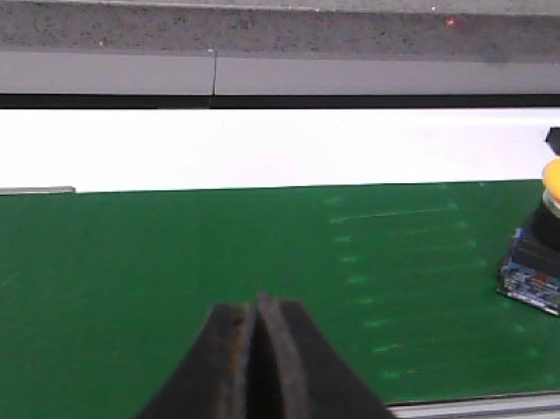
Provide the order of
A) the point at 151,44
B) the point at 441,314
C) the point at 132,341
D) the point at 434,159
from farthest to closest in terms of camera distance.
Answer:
the point at 434,159, the point at 151,44, the point at 441,314, the point at 132,341

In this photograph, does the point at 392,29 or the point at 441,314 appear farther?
the point at 392,29

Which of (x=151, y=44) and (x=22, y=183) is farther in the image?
(x=151, y=44)

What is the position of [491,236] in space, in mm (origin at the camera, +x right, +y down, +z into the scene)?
(120, 15, 403)

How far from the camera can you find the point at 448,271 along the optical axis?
0.379 m

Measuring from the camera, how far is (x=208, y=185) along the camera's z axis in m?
0.510

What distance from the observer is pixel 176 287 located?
0.349 meters

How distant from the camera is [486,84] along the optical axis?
622 millimetres

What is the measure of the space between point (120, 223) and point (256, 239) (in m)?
0.075

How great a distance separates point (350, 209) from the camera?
0.406 meters

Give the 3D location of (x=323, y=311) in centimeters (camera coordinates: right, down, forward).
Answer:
(2.2, 5.1, 35.0)

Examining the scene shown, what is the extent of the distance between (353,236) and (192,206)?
0.092 metres

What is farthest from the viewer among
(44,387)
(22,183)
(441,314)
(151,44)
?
(151,44)

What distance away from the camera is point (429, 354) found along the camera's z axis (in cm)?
33.8

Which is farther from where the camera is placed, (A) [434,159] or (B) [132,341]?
(A) [434,159]

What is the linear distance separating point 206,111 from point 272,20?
0.097m

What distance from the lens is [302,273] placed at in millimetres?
367

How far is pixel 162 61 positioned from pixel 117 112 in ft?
0.185

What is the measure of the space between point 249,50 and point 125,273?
0.256 meters

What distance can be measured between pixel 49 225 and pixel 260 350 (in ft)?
0.931

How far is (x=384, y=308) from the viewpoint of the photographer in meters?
0.355

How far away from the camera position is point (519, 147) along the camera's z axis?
59.0 cm

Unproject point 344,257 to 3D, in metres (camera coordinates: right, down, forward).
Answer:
(0.035, 0.026, 0.378)
